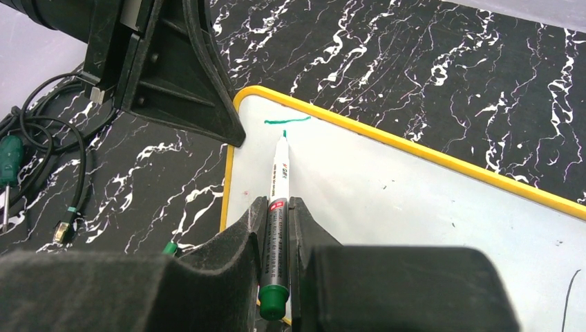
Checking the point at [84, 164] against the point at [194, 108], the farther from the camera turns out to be the point at [84, 164].
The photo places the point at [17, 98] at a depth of 510 millimeters.
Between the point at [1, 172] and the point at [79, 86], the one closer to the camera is the point at [1, 172].
